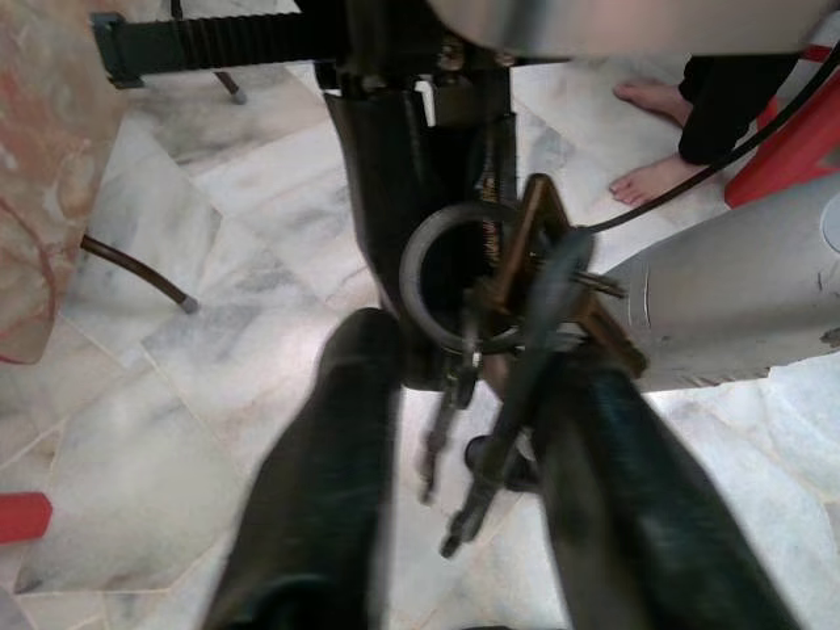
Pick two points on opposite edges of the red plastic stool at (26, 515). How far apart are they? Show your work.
True size ≈ 6.4 cm
Endpoints: (26, 492), (26, 540)
Size in pixels = 540 − 492 = 48 px
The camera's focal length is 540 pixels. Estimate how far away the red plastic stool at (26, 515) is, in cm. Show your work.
Distance = focal length × true size / size in pixels = 540 × 6.4 / 48 = 72.0 cm
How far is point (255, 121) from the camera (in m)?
1.072
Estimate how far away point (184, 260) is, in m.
0.952
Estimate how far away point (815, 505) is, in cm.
79.2
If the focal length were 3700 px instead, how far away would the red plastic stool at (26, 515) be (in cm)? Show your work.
Distance = focal length × true size / size in pixels = 3700 × 6.4 / 48 = 493.3 cm
